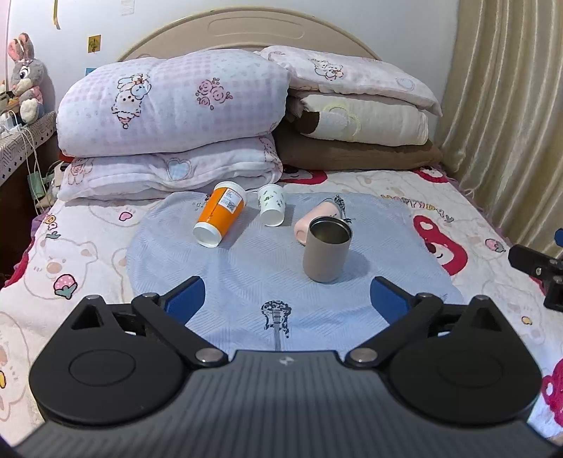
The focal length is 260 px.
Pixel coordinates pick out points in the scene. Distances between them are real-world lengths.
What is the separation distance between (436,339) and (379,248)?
1.769ft

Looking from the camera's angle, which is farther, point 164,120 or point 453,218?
point 453,218

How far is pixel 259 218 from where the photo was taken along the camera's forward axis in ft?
2.051

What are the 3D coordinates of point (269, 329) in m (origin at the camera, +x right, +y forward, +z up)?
(-0.025, 0.402, -0.181)

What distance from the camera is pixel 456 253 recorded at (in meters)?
0.602

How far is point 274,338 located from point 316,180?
0.547 metres

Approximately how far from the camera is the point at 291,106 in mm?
812

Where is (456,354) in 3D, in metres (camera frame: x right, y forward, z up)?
(0.047, 0.053, -0.037)

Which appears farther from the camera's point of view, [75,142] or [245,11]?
[245,11]

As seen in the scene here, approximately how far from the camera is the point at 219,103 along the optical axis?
0.559 meters

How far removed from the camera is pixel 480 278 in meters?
0.529

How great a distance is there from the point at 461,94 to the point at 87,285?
170.8cm

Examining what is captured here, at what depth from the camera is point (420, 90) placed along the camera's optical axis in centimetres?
76.9

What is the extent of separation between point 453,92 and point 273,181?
1229mm

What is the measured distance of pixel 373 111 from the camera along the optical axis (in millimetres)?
772

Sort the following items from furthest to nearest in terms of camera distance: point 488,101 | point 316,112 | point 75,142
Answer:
point 488,101
point 316,112
point 75,142

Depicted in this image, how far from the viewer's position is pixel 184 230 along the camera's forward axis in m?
0.564

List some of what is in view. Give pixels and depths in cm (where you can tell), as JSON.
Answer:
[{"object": "light blue cloth", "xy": [246, 274], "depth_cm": 48.8}, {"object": "curtain", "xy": [510, 88]}, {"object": "small white floral paper cup", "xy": [271, 204], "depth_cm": 58.1}, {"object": "pink cup", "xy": [320, 211]}, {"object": "plush rabbit", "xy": [25, 77]}, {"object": "grey-beige metal cup", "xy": [327, 248], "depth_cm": 42.9}]
